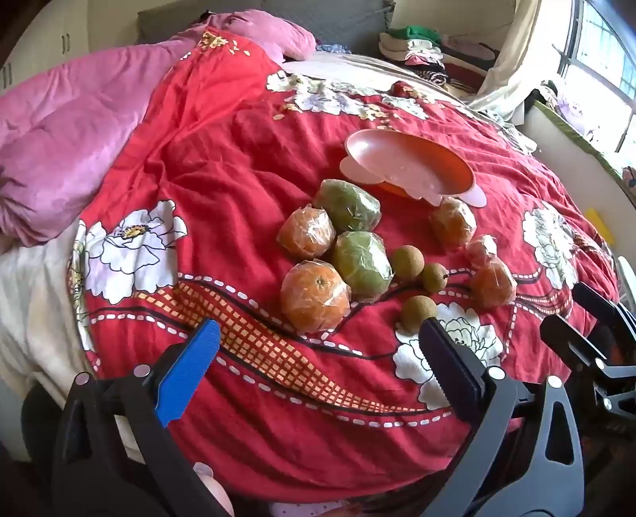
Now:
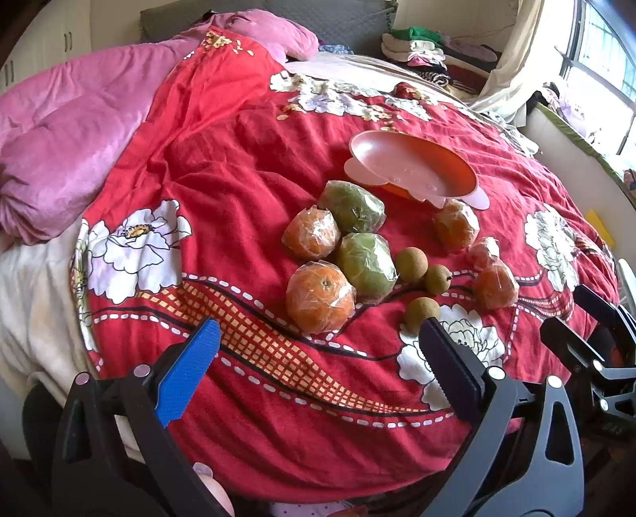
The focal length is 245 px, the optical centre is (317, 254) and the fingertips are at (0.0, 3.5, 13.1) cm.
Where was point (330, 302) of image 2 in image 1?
[324, 301]
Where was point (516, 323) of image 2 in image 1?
[514, 321]
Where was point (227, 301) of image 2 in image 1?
[222, 301]
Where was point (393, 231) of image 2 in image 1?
[389, 229]
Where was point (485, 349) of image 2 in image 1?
[483, 347]
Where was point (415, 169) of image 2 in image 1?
[412, 167]
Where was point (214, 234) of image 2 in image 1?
[209, 234]
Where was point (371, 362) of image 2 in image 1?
[367, 361]
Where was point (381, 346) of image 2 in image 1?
[377, 344]
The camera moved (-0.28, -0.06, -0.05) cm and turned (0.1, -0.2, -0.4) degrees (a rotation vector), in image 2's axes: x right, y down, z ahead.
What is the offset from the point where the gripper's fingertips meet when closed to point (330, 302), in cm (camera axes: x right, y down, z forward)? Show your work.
Same point in image 1: (324, 301)
Lens distortion: small
With the camera's turn undone = (324, 301) rotated by (-0.1, 0.2, 0.4) degrees = (325, 301)
Shift in x = 325 - 330 = -5 px, too small to triangulate
Depth by eye ≈ 12.9 cm
Right of the camera = (x - centre x) × depth / focal length = (330 - 317) × 12.9 / 245 = 0.7 cm
Down from the camera = (y - centre y) × depth / focal length = (302 - 254) × 12.9 / 245 = 2.5 cm
From the fingertips = (right, down, depth) - fingertips = (0.7, 2.5, 12.9) - (0.0, 3.5, 13.1) = (0.7, -1.0, -0.2) cm
Between the fingers? yes
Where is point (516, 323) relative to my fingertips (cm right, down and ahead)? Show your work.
Same point in image 1: (514, 321)
Lens distortion: too large to triangulate
Depth by eye ≈ 15.8 cm
Right of the camera ≈ 17.7 cm
Down from the camera ≈ 6.2 cm
From the fingertips = (right, down, depth) - fingertips = (17.7, 6.2, 15.8) - (0.0, 3.5, 13.1) = (17.7, 2.7, 2.7) cm
Between the fingers? no
